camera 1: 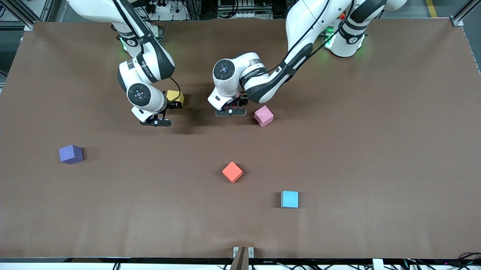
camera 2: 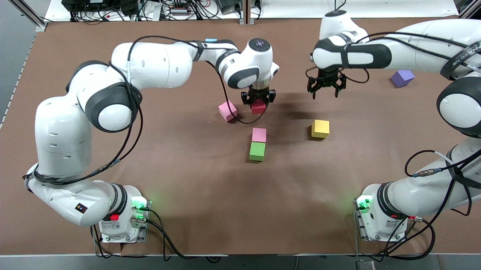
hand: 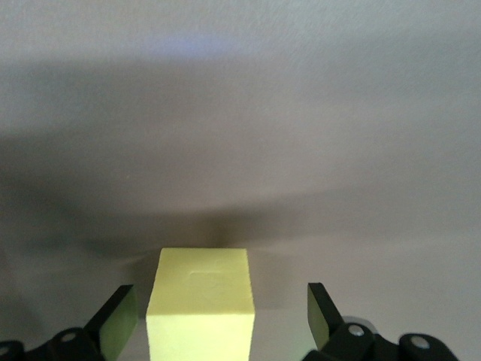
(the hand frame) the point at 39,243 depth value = 203 millimetres
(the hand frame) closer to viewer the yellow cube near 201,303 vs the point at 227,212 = the yellow cube near 201,303
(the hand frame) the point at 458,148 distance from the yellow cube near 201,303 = 200 millimetres
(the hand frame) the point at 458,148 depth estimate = 199 millimetres
